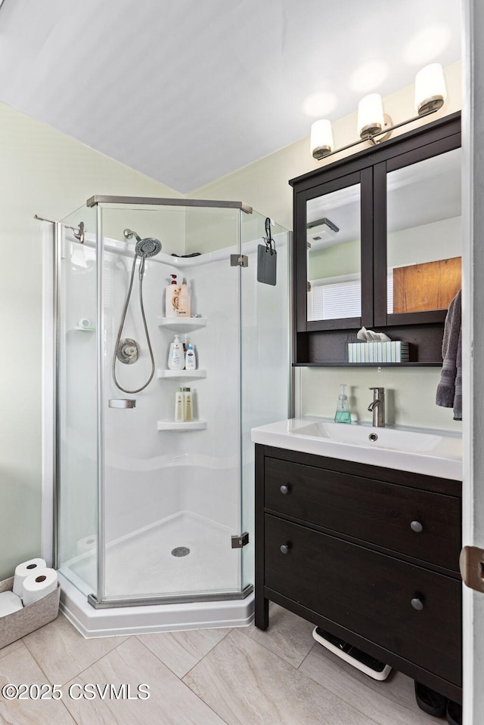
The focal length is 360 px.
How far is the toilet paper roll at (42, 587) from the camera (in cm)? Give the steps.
Opposite edges: (21, 595), (57, 575)
Physical size ~ 18.6 cm
Size in the image = sqrt((57 - 21)**2 + (595 - 575)**2) = 41 px
Depth = focal length * physical size / size in the image = 360 * 18.6 / 41 = 163.3 cm
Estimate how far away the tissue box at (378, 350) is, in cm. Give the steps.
Opposite edges: (347, 353), (409, 351)
Physical size ~ 28.1 cm
Size in the image = sqrt((409 - 347)**2 + (353 - 351)**2) = 62 px
Depth = focal length * physical size / size in the image = 360 * 28.1 / 62 = 163.2 cm
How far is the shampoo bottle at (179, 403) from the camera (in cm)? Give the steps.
Opposite edges: (179, 388), (179, 422)
Physical size ~ 17.3 cm
Size in the image = 422 - 388 = 34 px
Depth = focal length * physical size / size in the image = 360 * 17.3 / 34 = 183.2 cm
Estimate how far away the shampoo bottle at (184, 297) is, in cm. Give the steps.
Opposite edges: (184, 277), (184, 317)
Physical size ~ 19.6 cm
Size in the image = 317 - 277 = 40 px
Depth = focal length * physical size / size in the image = 360 * 19.6 / 40 = 176.4 cm
